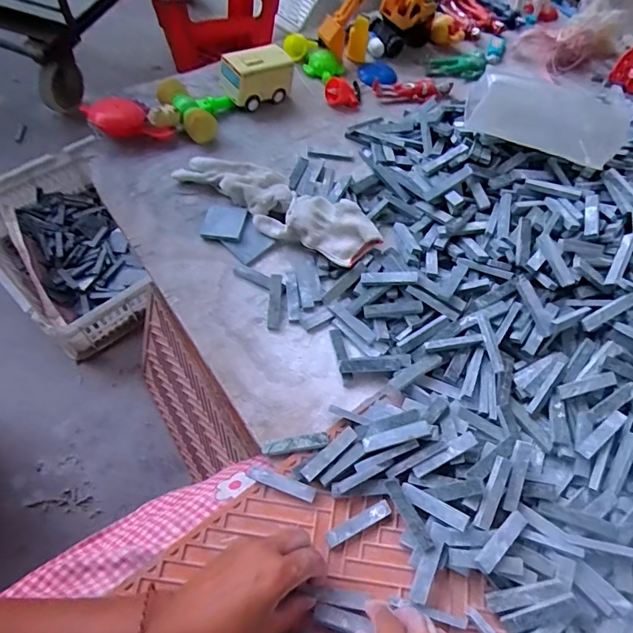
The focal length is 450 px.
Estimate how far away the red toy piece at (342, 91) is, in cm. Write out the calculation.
Endpoints: (324, 92), (359, 92)
Physical size ≈ 5.3 cm
Size in pixels = 359 − 324 = 35 px
Depth = focal length × physical size / size in pixels = 450 × 5.3 / 35 = 68.1 cm
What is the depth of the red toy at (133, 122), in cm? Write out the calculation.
Endpoints: (90, 124), (174, 129)
Physical size ≈ 10.2 cm
Size in pixels = √((174 − 90)² + (129 − 124)²) = 84 px
Depth = focal length × physical size / size in pixels = 450 × 10.2 / 84 = 54.6 cm
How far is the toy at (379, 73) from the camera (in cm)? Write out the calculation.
Endpoints: (357, 75), (395, 71)
Physical size ≈ 5.9 cm
Size in pixels = √((395 − 357)² + (75 − 71)²) = 38 px
Depth = focal length × physical size / size in pixels = 450 × 5.9 / 38 = 69.9 cm
